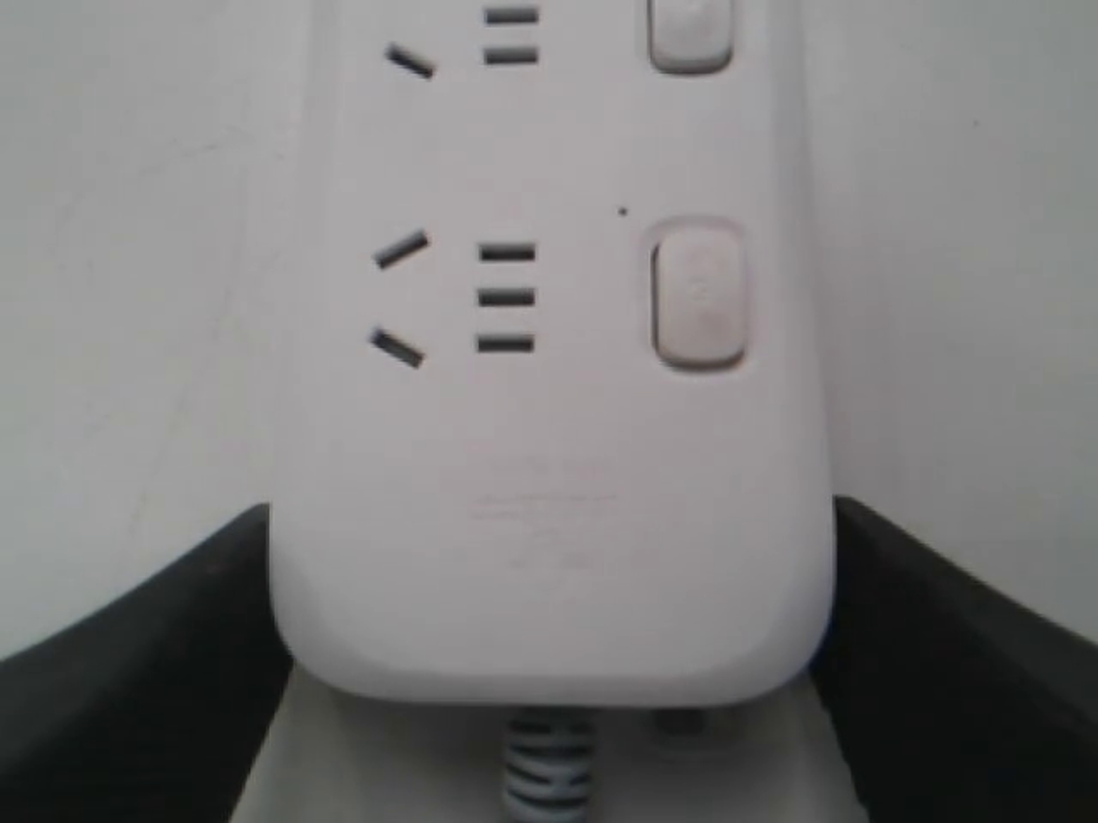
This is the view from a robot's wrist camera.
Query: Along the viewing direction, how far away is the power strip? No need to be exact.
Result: That's 0.10 meters.
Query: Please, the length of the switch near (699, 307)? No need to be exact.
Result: 0.02 meters, roughly.
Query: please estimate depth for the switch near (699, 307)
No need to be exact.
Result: The camera is 0.11 meters from the switch near (699, 307).
